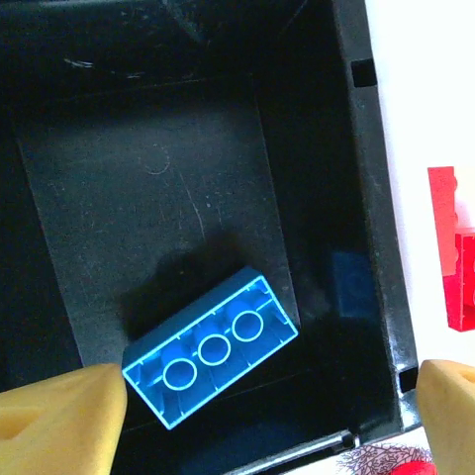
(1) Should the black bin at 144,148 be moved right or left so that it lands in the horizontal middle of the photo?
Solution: right
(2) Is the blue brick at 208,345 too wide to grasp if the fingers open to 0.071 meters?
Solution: No.
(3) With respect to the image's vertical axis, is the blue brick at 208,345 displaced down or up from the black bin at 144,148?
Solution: down
